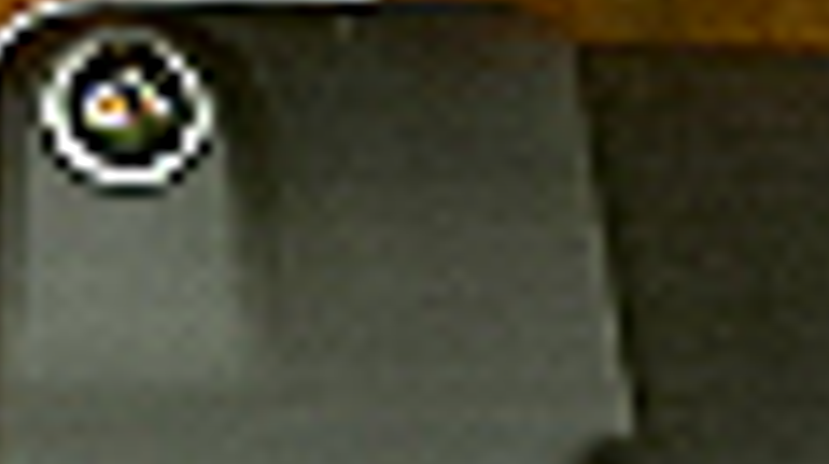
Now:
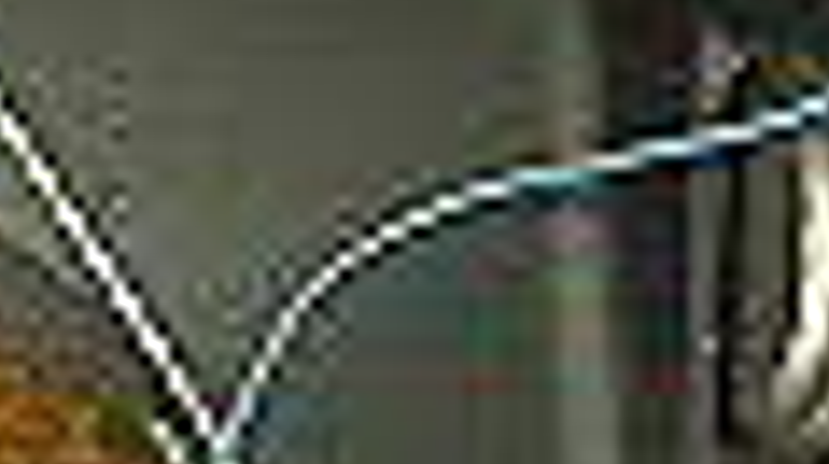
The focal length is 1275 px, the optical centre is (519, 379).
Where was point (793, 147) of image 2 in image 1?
out of view
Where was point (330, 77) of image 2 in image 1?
out of view
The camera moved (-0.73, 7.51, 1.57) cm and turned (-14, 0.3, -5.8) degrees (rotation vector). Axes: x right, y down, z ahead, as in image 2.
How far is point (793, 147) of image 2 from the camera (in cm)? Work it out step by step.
Same point in image 1: out of view, so can't triangulate
Depth by eye ≈ 35.7 cm
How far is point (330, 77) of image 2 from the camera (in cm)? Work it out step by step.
Same point in image 1: out of view, so can't triangulate
Depth by eye ≈ 40.7 cm
